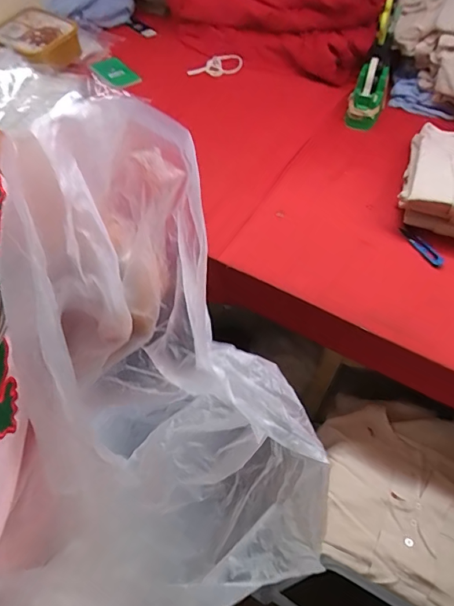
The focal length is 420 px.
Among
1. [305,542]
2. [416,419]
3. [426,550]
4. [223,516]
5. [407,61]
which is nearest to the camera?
[305,542]

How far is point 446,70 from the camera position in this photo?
0.961m

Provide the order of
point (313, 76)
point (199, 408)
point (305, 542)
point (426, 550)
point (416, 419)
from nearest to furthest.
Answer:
point (305, 542) < point (199, 408) < point (426, 550) < point (416, 419) < point (313, 76)

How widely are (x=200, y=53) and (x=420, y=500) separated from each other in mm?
1213

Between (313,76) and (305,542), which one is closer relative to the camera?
(305,542)

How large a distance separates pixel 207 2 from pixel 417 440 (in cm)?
122.1

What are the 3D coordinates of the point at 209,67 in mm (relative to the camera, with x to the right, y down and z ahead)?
(-46, -625, 1115)

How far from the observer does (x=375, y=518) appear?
0.666 m

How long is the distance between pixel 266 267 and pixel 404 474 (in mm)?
463

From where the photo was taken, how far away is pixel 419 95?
1.040 m

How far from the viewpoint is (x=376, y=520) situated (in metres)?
0.663

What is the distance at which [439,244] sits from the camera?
73.0 centimetres

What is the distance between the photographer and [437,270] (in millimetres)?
718

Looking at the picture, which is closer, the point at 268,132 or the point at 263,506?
the point at 263,506

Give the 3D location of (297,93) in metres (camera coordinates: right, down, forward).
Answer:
(0.194, -0.575, 1.154)

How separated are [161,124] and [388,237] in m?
0.610

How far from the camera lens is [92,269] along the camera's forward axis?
0.223 m

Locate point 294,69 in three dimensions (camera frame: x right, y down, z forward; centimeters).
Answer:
(18.2, -63.1, 113.8)

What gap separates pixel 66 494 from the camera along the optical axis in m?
0.334

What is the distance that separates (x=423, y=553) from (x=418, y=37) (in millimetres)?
1069

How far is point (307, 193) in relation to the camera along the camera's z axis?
886 mm

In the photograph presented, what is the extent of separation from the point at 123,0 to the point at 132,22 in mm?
60

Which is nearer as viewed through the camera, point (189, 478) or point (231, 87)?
point (189, 478)
